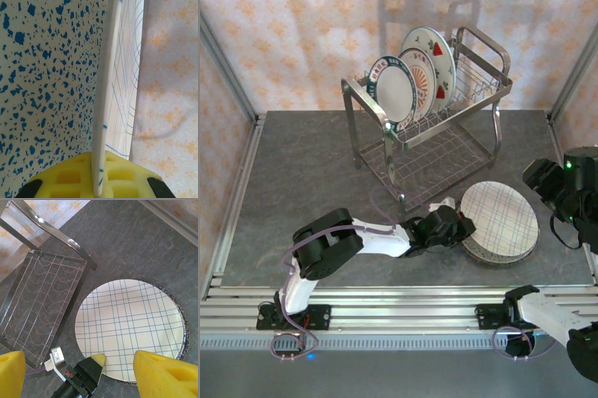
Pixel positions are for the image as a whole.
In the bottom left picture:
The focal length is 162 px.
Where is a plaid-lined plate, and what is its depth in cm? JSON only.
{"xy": [130, 323], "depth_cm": 43.4}
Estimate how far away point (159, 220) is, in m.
0.49
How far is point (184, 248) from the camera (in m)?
0.44
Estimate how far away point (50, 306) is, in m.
0.56
